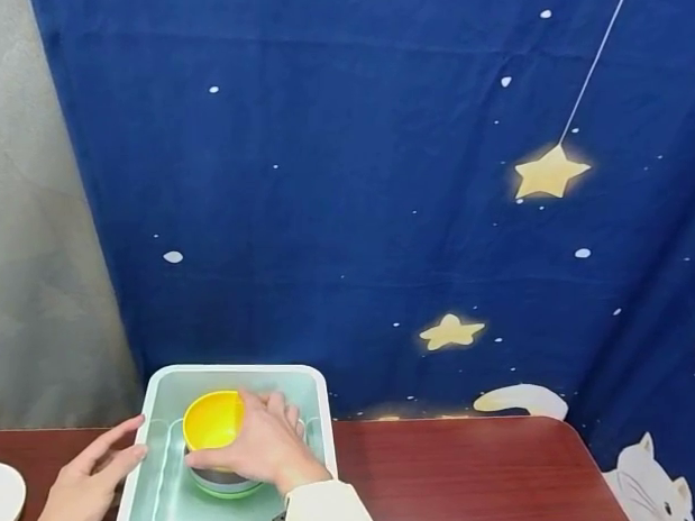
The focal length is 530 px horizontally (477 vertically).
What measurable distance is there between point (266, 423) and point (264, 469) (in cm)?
5.7

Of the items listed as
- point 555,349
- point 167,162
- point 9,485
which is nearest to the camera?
point 167,162

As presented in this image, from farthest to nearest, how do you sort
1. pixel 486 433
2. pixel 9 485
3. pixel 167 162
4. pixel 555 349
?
pixel 486 433 → pixel 555 349 → pixel 9 485 → pixel 167 162

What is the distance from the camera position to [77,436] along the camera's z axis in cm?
68.3

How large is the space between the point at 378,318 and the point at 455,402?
0.829ft

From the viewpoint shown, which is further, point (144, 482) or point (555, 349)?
point (555, 349)

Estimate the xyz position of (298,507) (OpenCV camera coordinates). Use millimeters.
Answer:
(-44, 247, 465)

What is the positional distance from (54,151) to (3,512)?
0.432 m

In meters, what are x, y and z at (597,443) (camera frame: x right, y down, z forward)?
(0.356, 0.290, 0.764)

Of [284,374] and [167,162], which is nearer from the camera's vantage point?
[167,162]

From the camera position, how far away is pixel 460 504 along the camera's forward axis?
2.211 feet

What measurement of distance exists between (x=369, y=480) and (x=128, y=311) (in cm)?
39.5

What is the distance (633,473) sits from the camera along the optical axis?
68.4 cm

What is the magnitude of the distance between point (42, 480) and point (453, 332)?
0.522 metres

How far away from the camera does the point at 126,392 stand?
0.657m

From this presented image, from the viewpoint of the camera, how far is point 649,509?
65.2 centimetres

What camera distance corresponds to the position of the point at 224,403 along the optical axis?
2.047 feet

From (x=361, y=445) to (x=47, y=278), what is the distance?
0.480m

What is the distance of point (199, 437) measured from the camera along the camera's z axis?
1.909ft

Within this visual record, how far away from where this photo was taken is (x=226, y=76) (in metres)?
0.417

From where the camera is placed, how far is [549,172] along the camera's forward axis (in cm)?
52.6

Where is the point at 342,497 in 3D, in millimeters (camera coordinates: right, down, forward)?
(-5, 243, 481)
